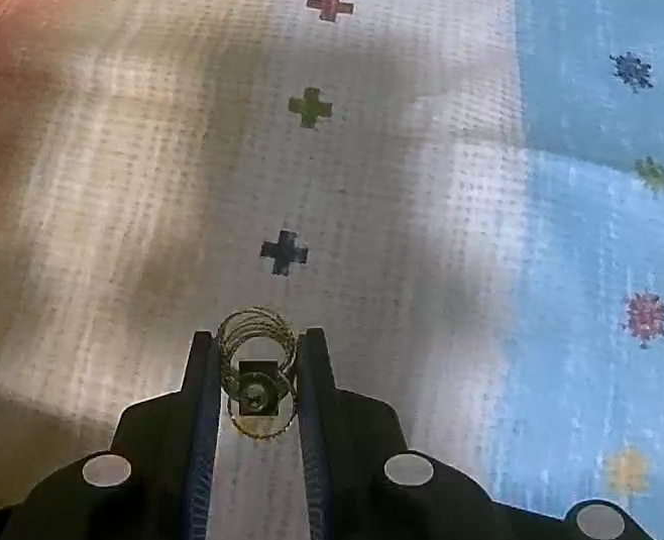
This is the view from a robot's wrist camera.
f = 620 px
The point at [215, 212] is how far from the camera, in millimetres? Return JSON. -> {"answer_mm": 218}
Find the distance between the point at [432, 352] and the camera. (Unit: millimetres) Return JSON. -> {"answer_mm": 207}
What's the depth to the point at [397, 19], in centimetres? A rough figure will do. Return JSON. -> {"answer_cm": 25}
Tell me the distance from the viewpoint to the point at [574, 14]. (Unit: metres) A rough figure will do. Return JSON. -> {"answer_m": 0.26}
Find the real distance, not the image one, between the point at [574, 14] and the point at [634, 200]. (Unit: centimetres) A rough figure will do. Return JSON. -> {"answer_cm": 10}
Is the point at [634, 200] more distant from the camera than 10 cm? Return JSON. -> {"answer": true}
